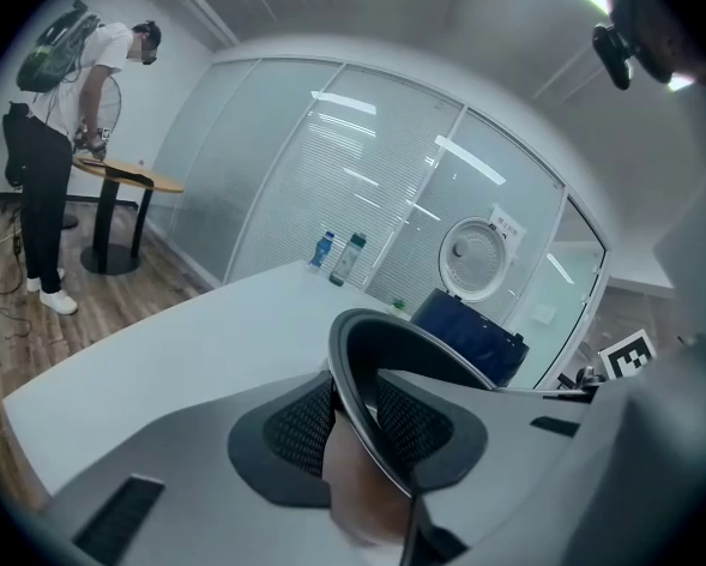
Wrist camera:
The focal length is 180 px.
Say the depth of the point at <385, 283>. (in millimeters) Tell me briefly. Close to 1240 mm.
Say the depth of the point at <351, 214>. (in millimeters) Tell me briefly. Close to 1194 mm.
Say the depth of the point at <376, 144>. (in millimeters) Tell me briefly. Close to 1093 mm.
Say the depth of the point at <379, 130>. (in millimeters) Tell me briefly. Close to 1072 mm.
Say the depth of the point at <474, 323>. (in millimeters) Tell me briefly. Close to 302 mm.
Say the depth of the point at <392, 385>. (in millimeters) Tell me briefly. Close to 90 mm.
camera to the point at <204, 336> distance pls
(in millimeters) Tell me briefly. Maybe 219 mm.
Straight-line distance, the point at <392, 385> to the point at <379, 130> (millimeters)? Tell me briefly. ~1529 mm
